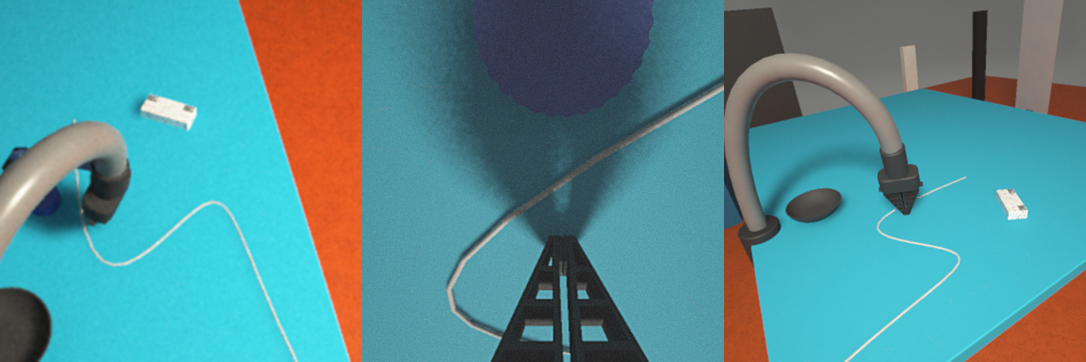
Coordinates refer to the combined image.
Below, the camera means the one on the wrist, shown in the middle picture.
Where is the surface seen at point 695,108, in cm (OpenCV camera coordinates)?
(6.8, -3.3, 11.2)

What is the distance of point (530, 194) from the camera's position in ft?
0.428

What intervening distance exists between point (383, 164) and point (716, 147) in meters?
0.156

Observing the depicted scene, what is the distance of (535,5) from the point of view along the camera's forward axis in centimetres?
7.1

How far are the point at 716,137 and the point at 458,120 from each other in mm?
118

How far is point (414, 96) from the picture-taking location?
0.344ft

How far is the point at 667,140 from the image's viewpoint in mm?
119

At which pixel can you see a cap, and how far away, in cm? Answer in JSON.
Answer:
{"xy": [562, 13], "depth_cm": 7.2}

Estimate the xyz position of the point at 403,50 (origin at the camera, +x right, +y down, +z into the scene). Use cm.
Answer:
(-5.2, -5.0, 9.6)

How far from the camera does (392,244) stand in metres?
0.142

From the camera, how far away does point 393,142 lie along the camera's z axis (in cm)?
11.4

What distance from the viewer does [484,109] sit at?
108mm

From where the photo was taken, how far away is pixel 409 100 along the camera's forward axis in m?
0.106
